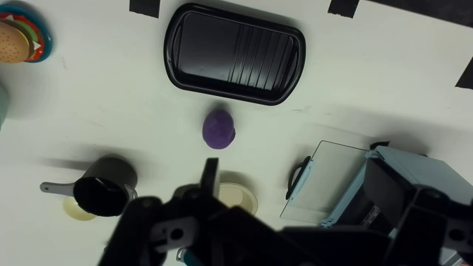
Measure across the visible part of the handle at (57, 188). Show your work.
Real size: about 6.7 cm
Opposite edges: (40, 188), (72, 189)
Size in the image = sqrt((72 - 40)^2 + (189 - 188)^2) = 32 px
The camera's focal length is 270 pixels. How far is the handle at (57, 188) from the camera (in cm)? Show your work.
Distance = focal length * real size / size in the image = 270 * 6.7 / 32 = 56.5 cm
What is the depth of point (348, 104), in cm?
58.8
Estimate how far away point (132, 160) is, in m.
0.635
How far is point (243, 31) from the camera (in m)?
0.485
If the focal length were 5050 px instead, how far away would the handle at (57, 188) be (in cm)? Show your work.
Distance = focal length * real size / size in the image = 5050 * 6.7 / 32 = 1057.3 cm
